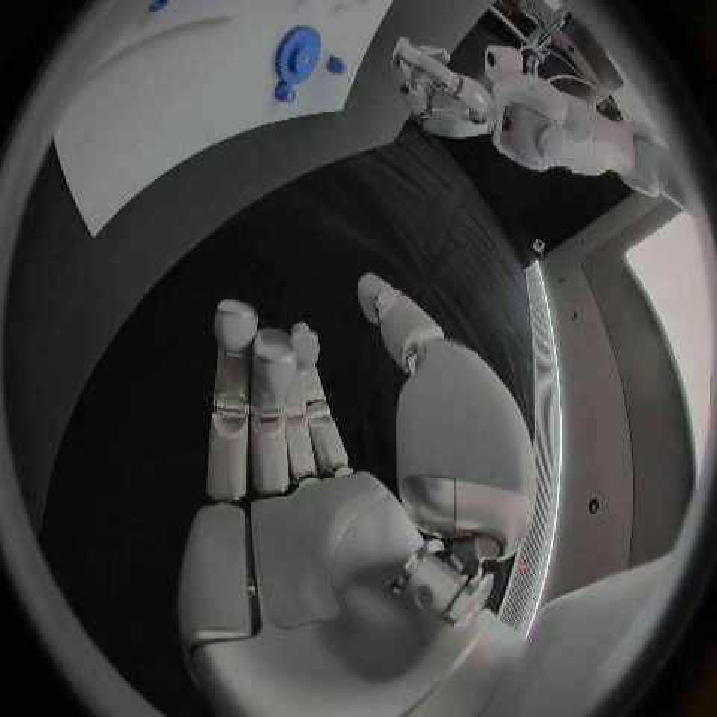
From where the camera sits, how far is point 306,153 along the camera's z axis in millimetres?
298

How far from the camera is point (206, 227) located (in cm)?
22.2

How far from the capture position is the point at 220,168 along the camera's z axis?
0.568ft

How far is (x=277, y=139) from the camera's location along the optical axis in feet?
0.708

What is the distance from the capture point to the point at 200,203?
7.25 inches

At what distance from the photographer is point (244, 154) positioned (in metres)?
0.190
